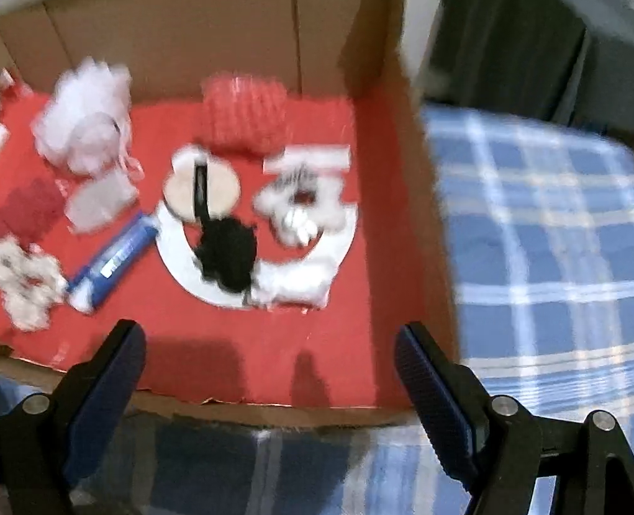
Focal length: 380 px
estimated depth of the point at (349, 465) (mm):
180
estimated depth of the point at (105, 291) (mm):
209
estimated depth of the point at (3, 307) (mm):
211
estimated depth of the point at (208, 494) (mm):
169
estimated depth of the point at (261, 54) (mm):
276
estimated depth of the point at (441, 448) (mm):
82
